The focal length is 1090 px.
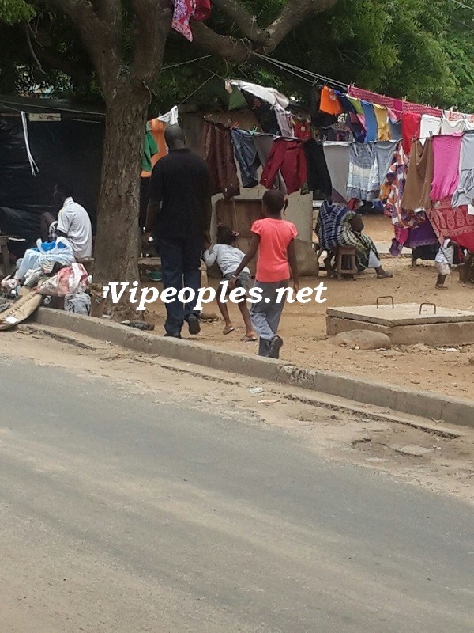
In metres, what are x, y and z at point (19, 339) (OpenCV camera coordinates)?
(-2.25, 0.23, 11.30)

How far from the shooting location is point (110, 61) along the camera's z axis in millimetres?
12156

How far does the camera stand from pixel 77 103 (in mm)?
17828

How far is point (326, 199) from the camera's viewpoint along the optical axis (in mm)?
18031

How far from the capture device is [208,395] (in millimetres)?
8617

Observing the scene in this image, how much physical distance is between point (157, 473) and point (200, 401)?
2.07 metres

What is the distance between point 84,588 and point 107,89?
8.58 meters

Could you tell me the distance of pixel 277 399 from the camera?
851cm

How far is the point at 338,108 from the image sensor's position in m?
15.0

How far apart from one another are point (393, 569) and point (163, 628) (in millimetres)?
1225

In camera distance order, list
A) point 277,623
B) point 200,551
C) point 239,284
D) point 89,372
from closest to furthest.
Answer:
point 277,623, point 200,551, point 89,372, point 239,284

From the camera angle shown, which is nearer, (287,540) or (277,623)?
(277,623)

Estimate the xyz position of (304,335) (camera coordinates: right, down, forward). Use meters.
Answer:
(0.75, 0.21, 12.15)

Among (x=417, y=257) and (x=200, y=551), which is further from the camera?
(x=417, y=257)

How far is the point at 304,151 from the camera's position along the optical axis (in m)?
16.0

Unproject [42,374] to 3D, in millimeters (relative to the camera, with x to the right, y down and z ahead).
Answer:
(-1649, 492, 9258)

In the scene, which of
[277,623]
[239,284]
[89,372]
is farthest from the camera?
[239,284]

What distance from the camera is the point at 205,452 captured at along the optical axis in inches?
270

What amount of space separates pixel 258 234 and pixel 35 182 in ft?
29.5

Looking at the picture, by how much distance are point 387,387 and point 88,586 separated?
13.3 ft

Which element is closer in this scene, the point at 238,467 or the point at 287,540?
the point at 287,540

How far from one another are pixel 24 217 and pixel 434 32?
35.5ft

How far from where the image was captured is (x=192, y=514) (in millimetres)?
5590
